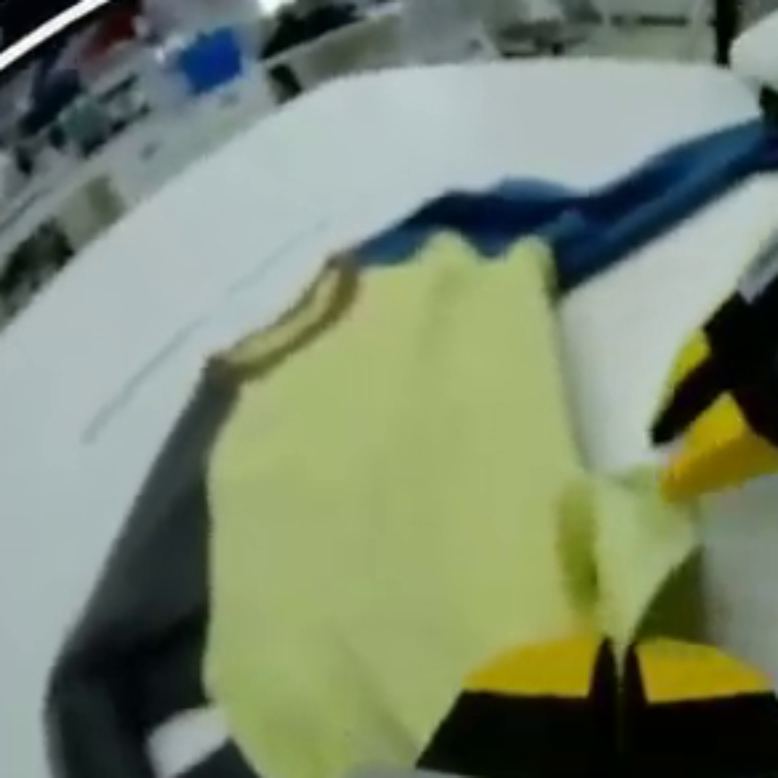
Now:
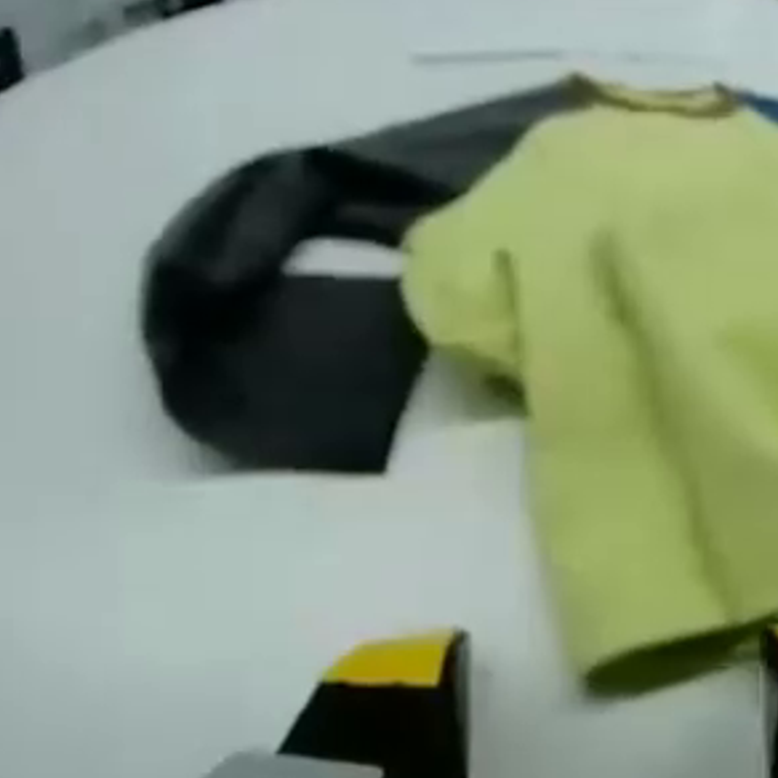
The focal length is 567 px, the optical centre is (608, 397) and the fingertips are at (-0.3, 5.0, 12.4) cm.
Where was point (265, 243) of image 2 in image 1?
[128, 774]
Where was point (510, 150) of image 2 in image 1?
[210, 509]
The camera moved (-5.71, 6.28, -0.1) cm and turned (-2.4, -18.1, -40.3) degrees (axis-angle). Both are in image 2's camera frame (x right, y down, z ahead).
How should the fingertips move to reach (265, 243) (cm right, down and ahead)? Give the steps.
In image 1: (128, 774)
Lens distortion: too large to triangulate
Depth by eye: about 19.4 cm
Right of the camera: about -14.0 cm
Down from the camera: about -6.2 cm
From the fingertips = (right, down, depth) - fingertips = (-14.0, -6.2, 19.4) - (-0.3, 5.0, 12.4) = (-13.7, -11.2, 7.0) cm
Is that point where the fingertips would close? no
